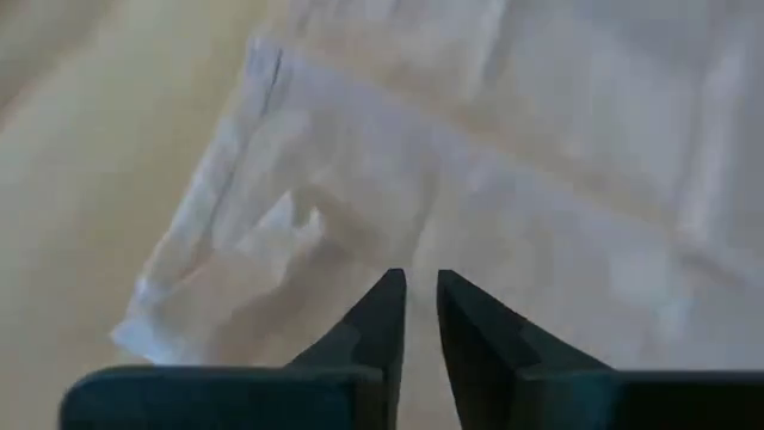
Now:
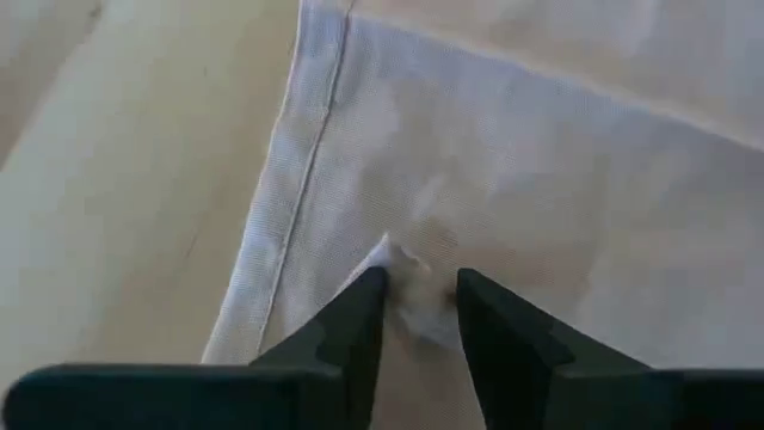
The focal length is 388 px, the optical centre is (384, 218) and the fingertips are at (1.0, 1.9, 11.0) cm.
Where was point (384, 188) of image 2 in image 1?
[292, 164]
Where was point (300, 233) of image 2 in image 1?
[231, 188]
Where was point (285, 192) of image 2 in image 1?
[225, 160]
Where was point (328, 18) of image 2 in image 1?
[268, 51]
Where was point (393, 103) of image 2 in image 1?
[305, 111]
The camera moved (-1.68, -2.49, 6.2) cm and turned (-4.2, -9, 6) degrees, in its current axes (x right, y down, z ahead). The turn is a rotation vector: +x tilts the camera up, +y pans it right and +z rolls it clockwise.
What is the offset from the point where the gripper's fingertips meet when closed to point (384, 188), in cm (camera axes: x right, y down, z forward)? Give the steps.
Match in image 1: (292, 164)
Lens distortion: small
Corrected for the turn = (292, 164) rotated by (4.2, 9, -6) degrees = (347, 143)
Disparity in y = 143 - 188 = -45 px
Pixels from centre = 143 - 218 = -75 px
Depth = (focal length * move down - pixels from centre * move ahead) / disparity = (388 * (-2.49) - (-75) * 6.2) / (-45) = (-966.12 - (-465)) / (-45) = -501.12 / (-45) = 11.1 cm
Right of the camera = (x - centre x) * depth / focal length = (384 - 384) * 11.1 / 388 = 0.0 cm
Down from the camera = (y - centre y) * depth / focal length = (188 - 218) * 11.1 / 388 = -0.9 cm
From the fingertips = (right, down, depth) - fingertips = (0.0, -0.9, 11.1) - (1.0, 1.9, 11.0) = (-1.0, -2.8, 0.1) cm
If I closed now, would that point be between the fingertips? no
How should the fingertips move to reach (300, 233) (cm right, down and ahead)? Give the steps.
Match in image 1: (231, 188)
Lens distortion: small
Corrected for the turn = (231, 188) rotated by (4.2, 9, -6) degrees = (293, 174)
Disparity in y = 174 - 233 = -59 px
Pixels from centre = 174 - 218 = -44 px
Depth = (focal length * move down - pixels from centre * move ahead) / disparity = (388 * (-2.49) - (-44) * 6.2) / (-59) = (-966.12 - (-272.8)) / (-59) = -693.32 / (-59) = 11.8 cm
Right of the camera = (x - centre x) * depth / focal length = (300 - 384) * 11.8 / 388 = -2.6 cm
Down from the camera = (y - centre y) * depth / focal length = (233 - 218) * 11.8 / 388 = 0.5 cm
From the fingertips = (right, down, depth) - fingertips = (-2.6, 0.5, 11.8) - (1.0, 1.9, 11.0) = (-3.6, -1.4, 0.8) cm
If I closed now, would that point be between the fingertips? maybe
